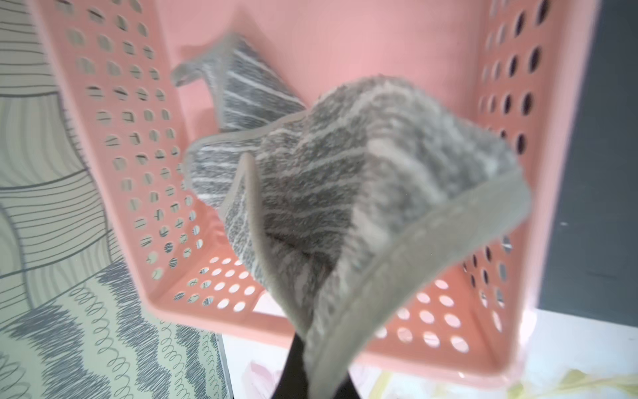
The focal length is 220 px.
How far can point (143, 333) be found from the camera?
263 mm

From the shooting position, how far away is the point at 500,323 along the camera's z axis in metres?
0.113

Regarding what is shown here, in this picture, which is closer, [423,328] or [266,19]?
[423,328]

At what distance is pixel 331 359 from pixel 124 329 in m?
0.291

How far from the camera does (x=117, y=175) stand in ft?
0.547

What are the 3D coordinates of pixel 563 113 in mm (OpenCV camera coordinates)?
(86, -26, 77)

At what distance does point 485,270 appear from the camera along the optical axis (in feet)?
0.418

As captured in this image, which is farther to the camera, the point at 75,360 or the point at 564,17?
the point at 75,360

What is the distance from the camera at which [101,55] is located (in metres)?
0.157

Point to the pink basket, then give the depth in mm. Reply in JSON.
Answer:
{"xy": [103, 103], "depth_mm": 158}

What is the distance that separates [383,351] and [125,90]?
249mm

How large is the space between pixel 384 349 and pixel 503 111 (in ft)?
0.442

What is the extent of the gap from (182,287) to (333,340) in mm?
184

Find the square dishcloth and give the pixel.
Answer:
(345, 179)

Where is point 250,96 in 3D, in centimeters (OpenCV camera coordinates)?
(-4.3, -6.0, 14.7)

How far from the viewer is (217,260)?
0.220 meters

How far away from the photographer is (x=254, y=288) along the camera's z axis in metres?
0.181

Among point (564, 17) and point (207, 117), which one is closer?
point (564, 17)

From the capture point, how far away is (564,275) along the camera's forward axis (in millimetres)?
125
